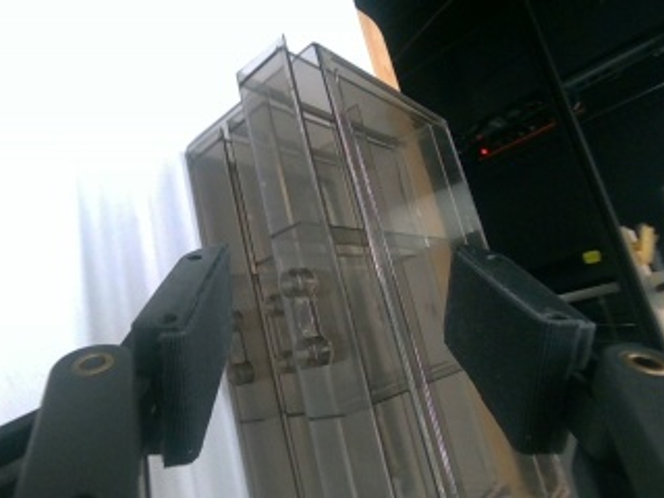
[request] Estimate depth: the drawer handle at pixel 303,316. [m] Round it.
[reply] 0.19 m
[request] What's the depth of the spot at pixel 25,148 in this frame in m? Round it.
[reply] 0.18 m
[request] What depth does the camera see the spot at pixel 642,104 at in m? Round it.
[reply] 1.37 m
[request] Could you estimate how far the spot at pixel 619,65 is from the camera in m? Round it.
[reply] 1.39 m
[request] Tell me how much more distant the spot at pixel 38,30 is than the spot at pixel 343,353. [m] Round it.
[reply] 0.03 m
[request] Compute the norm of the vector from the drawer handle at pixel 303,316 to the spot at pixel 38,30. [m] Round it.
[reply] 0.19 m
